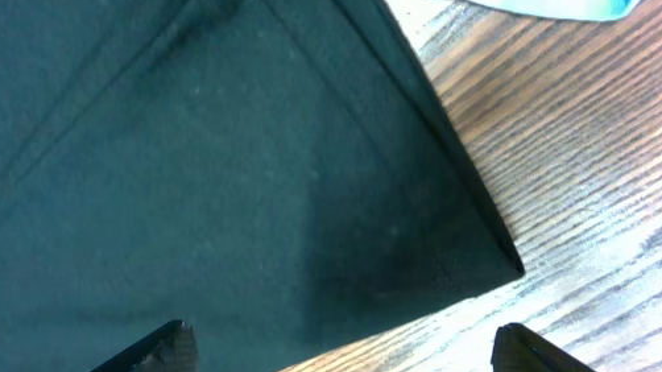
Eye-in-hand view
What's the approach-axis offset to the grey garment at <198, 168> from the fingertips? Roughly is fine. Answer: Estimated 3 in.
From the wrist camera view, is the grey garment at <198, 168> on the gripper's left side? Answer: Yes.
